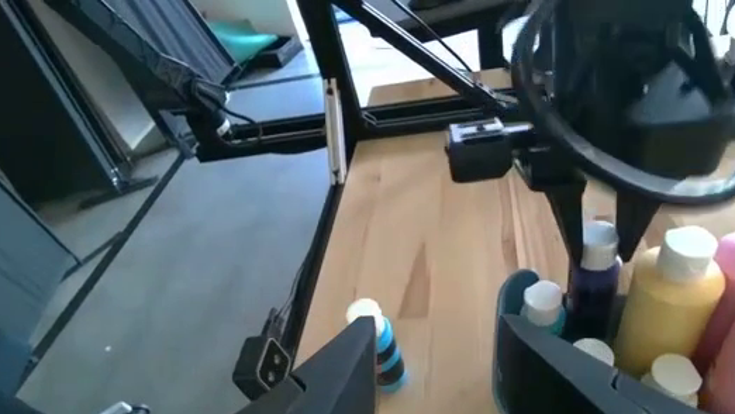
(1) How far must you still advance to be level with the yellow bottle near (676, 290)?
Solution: 145 mm
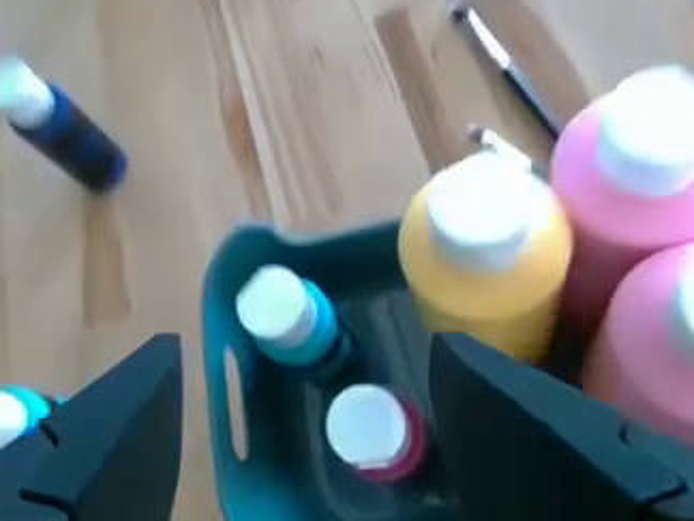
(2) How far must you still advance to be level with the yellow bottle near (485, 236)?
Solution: 71 mm
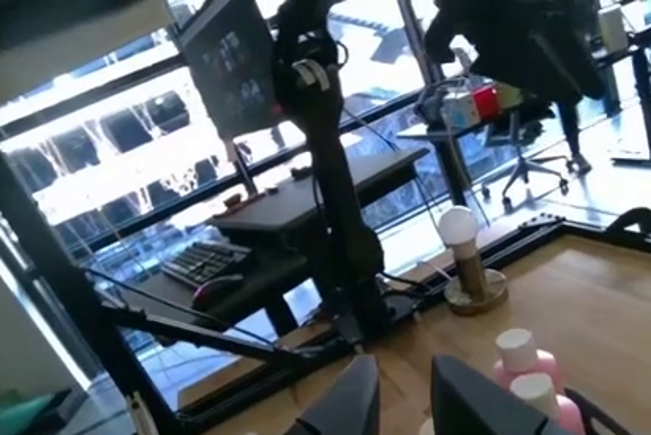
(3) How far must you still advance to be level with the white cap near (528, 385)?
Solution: 191 mm
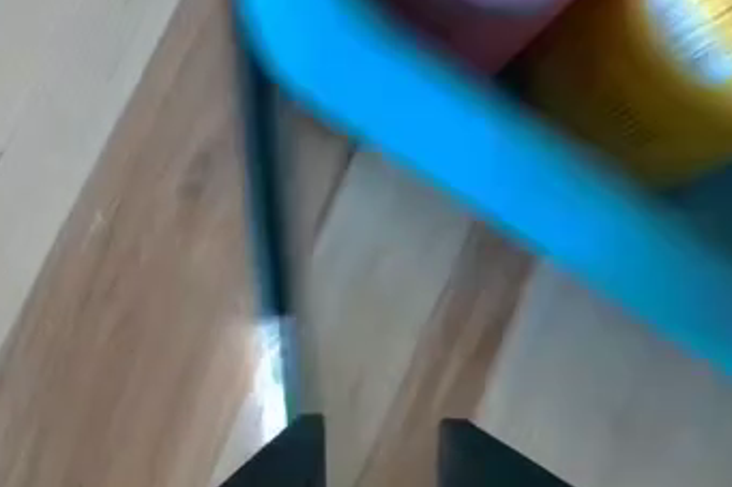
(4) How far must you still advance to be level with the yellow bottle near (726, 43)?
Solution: 6 mm
